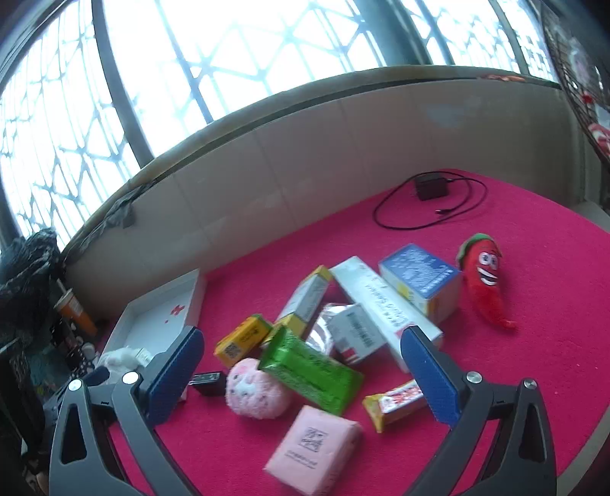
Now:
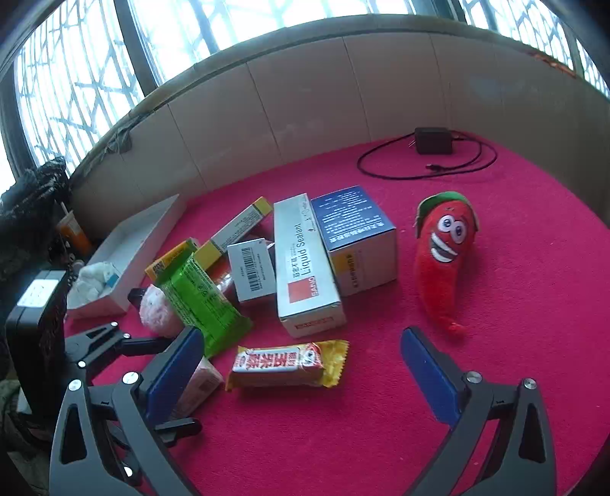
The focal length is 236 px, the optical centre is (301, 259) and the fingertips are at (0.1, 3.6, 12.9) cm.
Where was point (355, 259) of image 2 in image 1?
[439, 300]
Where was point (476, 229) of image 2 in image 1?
[500, 255]
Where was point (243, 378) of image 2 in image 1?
[392, 415]
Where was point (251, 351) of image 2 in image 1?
[389, 393]
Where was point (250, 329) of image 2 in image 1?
[363, 381]
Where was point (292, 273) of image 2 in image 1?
[393, 324]
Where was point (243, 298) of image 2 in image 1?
[361, 356]
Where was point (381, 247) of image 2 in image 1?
[453, 287]
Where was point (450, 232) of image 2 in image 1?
[489, 264]
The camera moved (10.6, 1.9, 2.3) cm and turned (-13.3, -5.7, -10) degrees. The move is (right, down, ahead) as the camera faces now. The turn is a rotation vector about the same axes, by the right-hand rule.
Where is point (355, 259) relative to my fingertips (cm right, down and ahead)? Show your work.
Match in image 1: (439, 300)
Lens distortion: too large to triangulate
Depth by eye ≈ 16.4 cm
Right of the camera = (x - centre x) · depth / focal length = (355 - 301) · 16.4 / 236 = 3.8 cm
Down from the camera = (y - centre y) · depth / focal length = (259 - 259) · 16.4 / 236 = 0.0 cm
Offset = (right, down, depth) - fingertips = (3.8, 0.0, 16.4) - (0.1, 3.6, 12.9) = (3.7, -3.6, 3.5) cm
Is that point where the fingertips would close? no
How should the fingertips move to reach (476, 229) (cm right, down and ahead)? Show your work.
Match in image 1: (500, 255)
Lens distortion: too large to triangulate
Depth by eye ≈ 15.0 cm
Right of the camera ≈ 14.2 cm
Down from the camera ≈ -2.4 cm
Offset = (right, down, depth) - fingertips = (14.2, -2.4, 15.0) - (0.1, 3.6, 12.9) = (14.1, -6.0, 2.1) cm
Is that point where the fingertips would close? no
